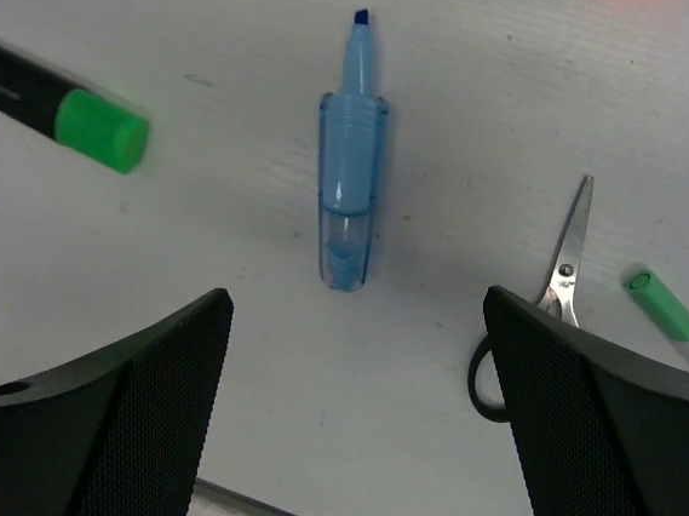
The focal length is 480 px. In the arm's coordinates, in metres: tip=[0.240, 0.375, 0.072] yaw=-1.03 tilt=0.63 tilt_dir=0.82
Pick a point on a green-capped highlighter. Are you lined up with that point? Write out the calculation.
Green-capped highlighter: at (74, 110)
Going straight down, the gripper lands at: (387, 235)
Gap right in the image ≈ -0.130 m
Gap up in the image ≈ 0.054 m
Image right, in the arm's axes = (cos(yaw), sin(yaw)) = (cos(-1.03), sin(-1.03)) = (0.515, -0.857)
Image up, in the arm's axes = (-sin(yaw), cos(yaw)) = (0.857, 0.515)
Move = gap right × image right + gap up × image up = -0.130 × (0.515, -0.857) + 0.054 × (0.857, 0.515) = (-0.021, 0.139) m
Goal = tip + move = (0.240, 0.375) + (-0.021, 0.139) = (0.219, 0.514) m
Distance to move = √((-0.021)² + 0.139²) = 0.141 m
Lined up (within 0.02 m)? 0.141 ≥ 0.02, so no
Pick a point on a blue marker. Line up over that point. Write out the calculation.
Blue marker: at (352, 177)
Going straight down, the gripper lands at: (387, 235)
Gap right in the image ≈ -0.012 m
Gap up in the image ≈ 0.027 m
Image right, in the arm's axes = (cos(yaw), sin(yaw)) = (cos(-1.03), sin(-1.03)) = (0.515, -0.857)
Image up, in the arm's axes = (-sin(yaw), cos(yaw)) = (0.857, 0.515)
Move = gap right × image right + gap up × image up = -0.012 × (0.515, -0.857) + 0.027 × (0.857, 0.515) = (0.017, 0.024) m
Goal = tip + move = (0.240, 0.375) + (0.017, 0.024) = (0.257, 0.399) m
Distance to move = √(0.017² + 0.024²) = 0.029 m
Already lined up (within 0.02 m)? 0.029 ≥ 0.02, so no
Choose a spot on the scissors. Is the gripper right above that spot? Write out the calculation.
Scissors: at (561, 280)
Going straight down, the gripper lands at: (387, 235)
Gap right in the image ≈ 0.073 m
Gap up in the image ≈ -0.016 m
Image right, in the arm's axes = (cos(yaw), sin(yaw)) = (cos(-1.03), sin(-1.03)) = (0.515, -0.857)
Image up, in the arm's axes = (-sin(yaw), cos(yaw)) = (0.857, 0.515)
Move = gap right × image right + gap up × image up = 0.073 × (0.515, -0.857) + (-0.016) × (0.857, 0.515) = (0.024, -0.071) m
Goal = tip + move = (0.240, 0.375) + (0.024, -0.071) = (0.264, 0.304) m
Distance to move = √(0.024² + (-0.071)²) = 0.075 m
Lined up (within 0.02 m)? 0.075 ≥ 0.02, so no
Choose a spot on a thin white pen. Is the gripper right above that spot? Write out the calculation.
Thin white pen: at (664, 305)
Going straight down, the gripper lands at: (387, 235)
Gap right in the image ≈ 0.113 m
Gap up in the image ≈ -0.022 m
Image right, in the arm's axes = (cos(yaw), sin(yaw)) = (cos(-1.03), sin(-1.03)) = (0.515, -0.857)
Image up, in the arm's axes = (-sin(yaw), cos(yaw)) = (0.857, 0.515)
Move = gap right × image right + gap up × image up = 0.113 × (0.515, -0.857) + (-0.022) × (0.857, 0.515) = (0.039, -0.108) m
Goal = tip + move = (0.240, 0.375) + (0.039, -0.108) = (0.279, 0.267) m
Distance to move = √(0.039² + (-0.108)²) = 0.115 m
Lined up (within 0.02 m)? 0.115 ≥ 0.02, so no
